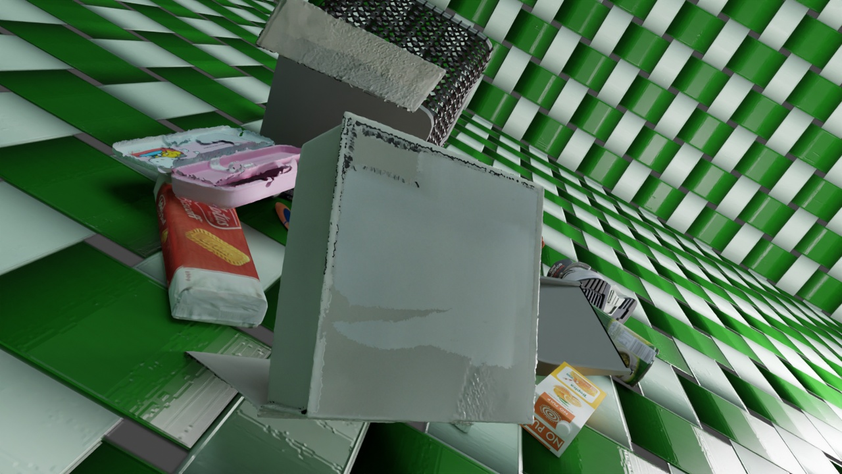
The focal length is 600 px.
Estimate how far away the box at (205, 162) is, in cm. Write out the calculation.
Edges: (112, 149), (296, 178)
Real size across the view ≈ 20.6 cm
Apparent size = √((296 − 112)² + (178 − 149)²) = 186 px
Distance from the camera = focal length × real size ÷ apparent size = 600 × 20.6 ÷ 186 = 66.5 cm
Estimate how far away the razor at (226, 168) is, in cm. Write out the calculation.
Edges: (176, 159), (292, 188)
Real size across the view ≈ 15.1 cm
Apparent size = √((292 − 176)² + (188 − 159)²) = 120 px
Distance from the camera = focal length × real size ÷ apparent size = 600 × 15.1 ÷ 120 = 75.5 cm
